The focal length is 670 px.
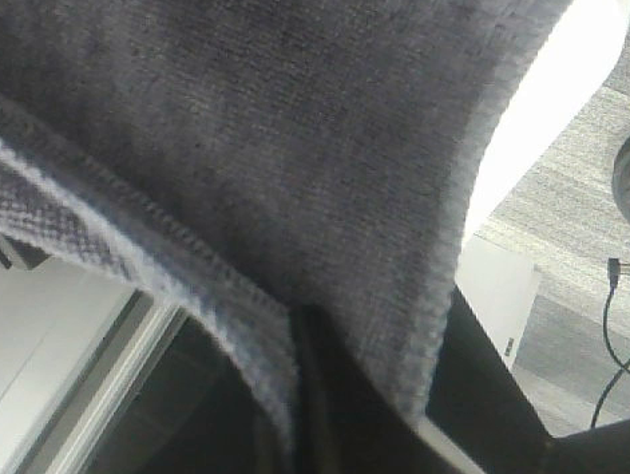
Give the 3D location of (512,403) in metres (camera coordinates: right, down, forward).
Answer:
(0.076, 0.064, 0.270)

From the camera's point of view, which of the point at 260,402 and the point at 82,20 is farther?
the point at 82,20

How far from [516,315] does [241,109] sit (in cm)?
175.7

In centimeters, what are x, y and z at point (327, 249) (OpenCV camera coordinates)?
(0.2, 0.2, 12.1)

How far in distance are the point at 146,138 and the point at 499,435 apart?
0.626 ft

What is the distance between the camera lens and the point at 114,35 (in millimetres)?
126

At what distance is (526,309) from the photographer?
1.787 m

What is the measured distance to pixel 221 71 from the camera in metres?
0.125

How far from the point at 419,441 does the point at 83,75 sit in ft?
0.297

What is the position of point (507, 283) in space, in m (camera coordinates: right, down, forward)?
(0.504, 0.119, 1.807)

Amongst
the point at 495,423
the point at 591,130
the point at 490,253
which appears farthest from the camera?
the point at 490,253

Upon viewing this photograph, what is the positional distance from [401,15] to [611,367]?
2.080 meters

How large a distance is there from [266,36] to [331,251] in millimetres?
43

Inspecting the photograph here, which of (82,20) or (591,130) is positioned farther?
(591,130)

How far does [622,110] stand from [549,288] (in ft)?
2.143

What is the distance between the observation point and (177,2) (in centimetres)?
12.6

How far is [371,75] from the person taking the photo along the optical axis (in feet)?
0.418

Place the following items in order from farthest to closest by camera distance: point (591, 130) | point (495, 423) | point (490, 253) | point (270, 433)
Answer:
point (490, 253), point (591, 130), point (495, 423), point (270, 433)

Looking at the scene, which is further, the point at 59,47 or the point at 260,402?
the point at 59,47

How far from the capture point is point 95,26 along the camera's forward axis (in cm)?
12.6

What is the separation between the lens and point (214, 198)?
0.400 ft

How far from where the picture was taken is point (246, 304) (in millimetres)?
109

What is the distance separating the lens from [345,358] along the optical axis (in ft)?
0.326
